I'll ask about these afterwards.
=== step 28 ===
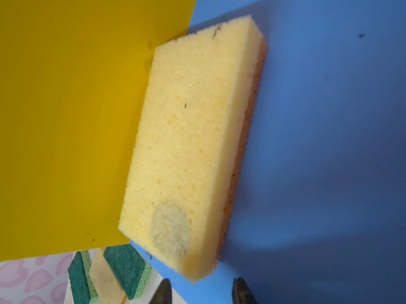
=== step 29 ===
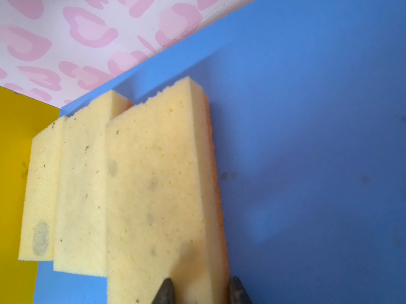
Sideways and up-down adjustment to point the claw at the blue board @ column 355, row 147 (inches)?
Right by 2.4 in and up by 2.3 in

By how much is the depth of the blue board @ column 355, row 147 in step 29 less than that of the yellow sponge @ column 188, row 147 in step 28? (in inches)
0.9 in

